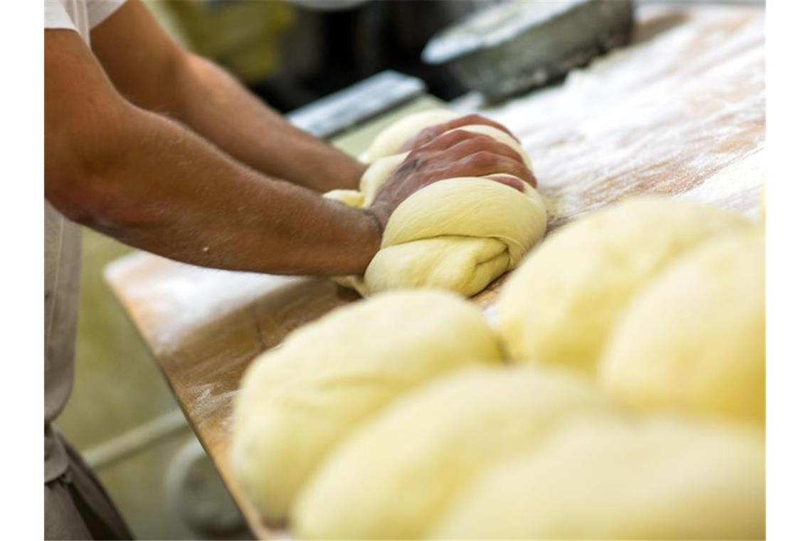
Give the depth of the dough ball near (345, 383) relative to the camera. I need it in meters. Use a full sentence.
Answer:
The camera sees the dough ball near (345, 383) at a depth of 0.996 m.
